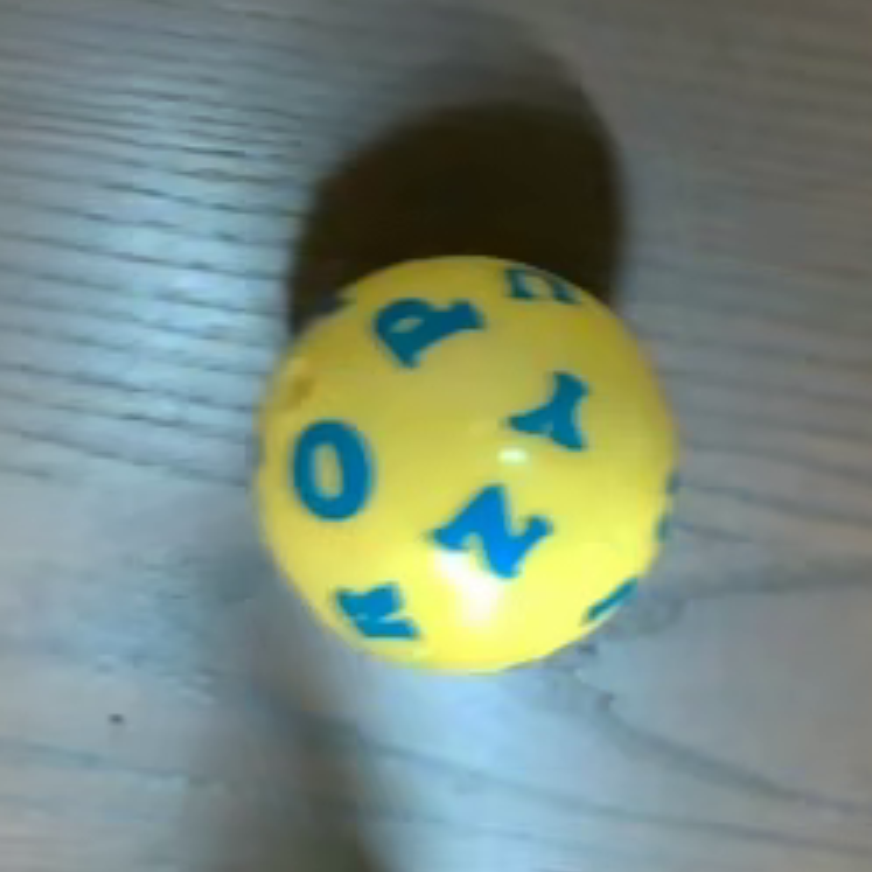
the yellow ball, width 6.0 centimetres
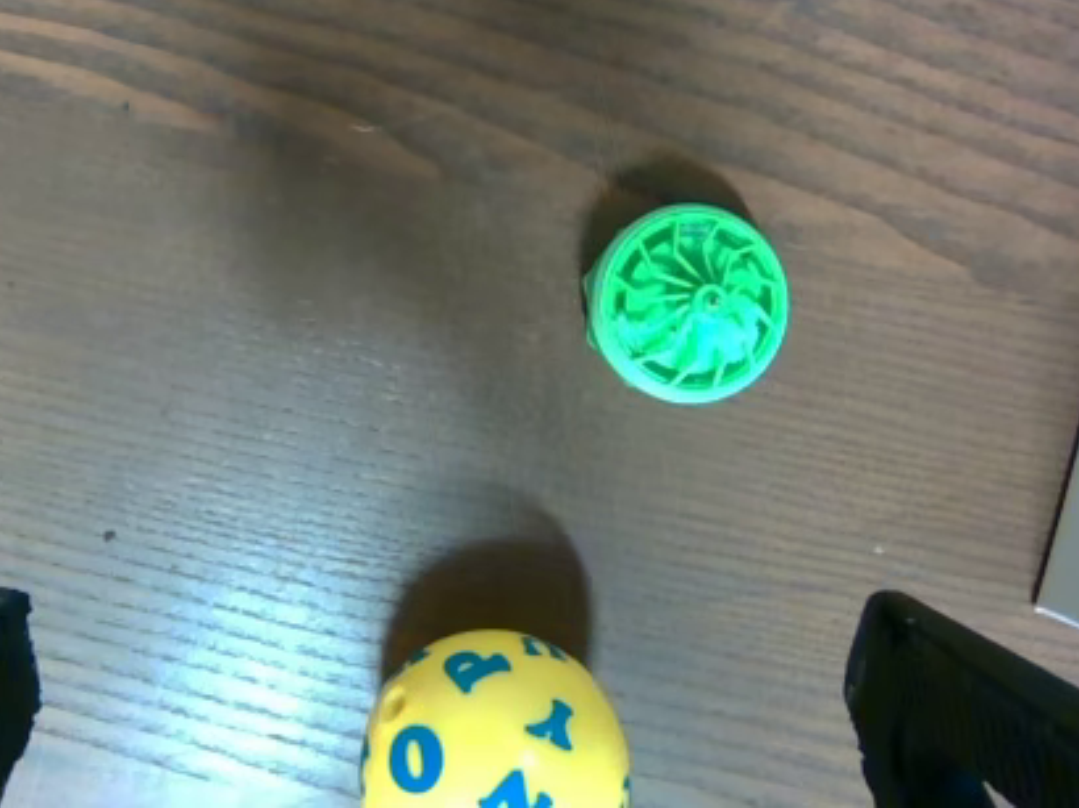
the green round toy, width 5.1 centimetres
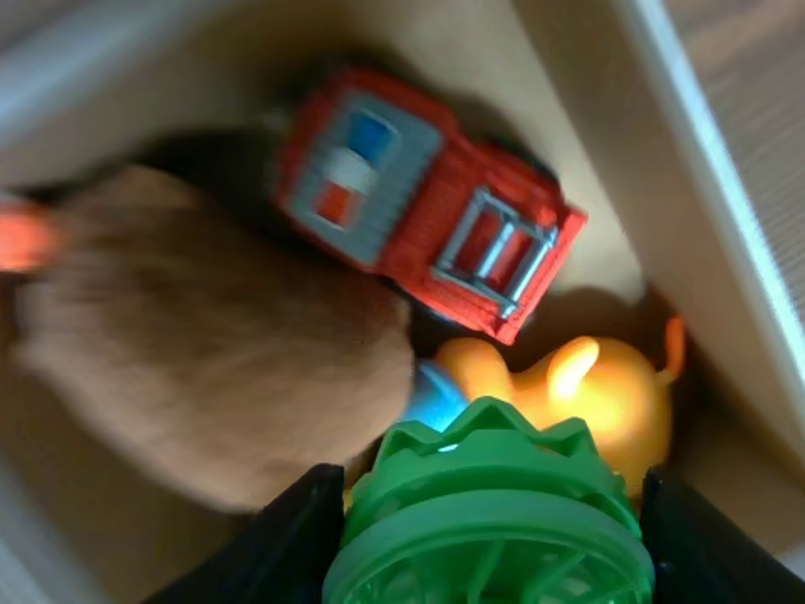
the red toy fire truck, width 4.4 centimetres
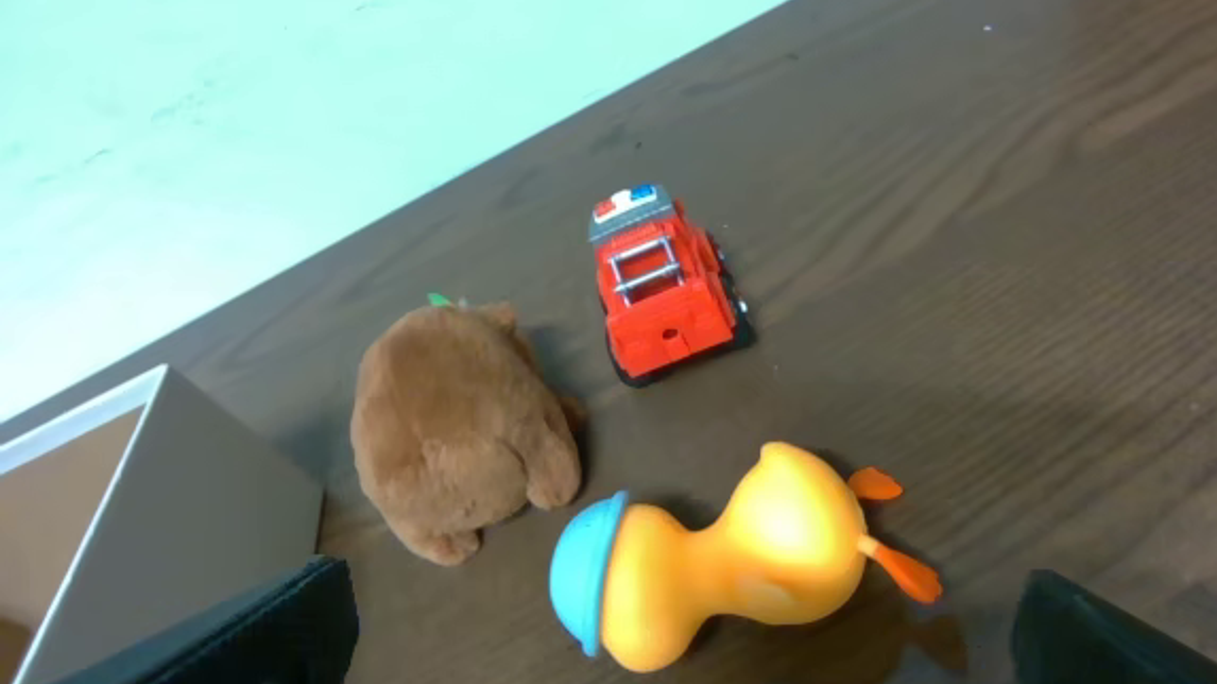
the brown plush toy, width 8.0 centimetres
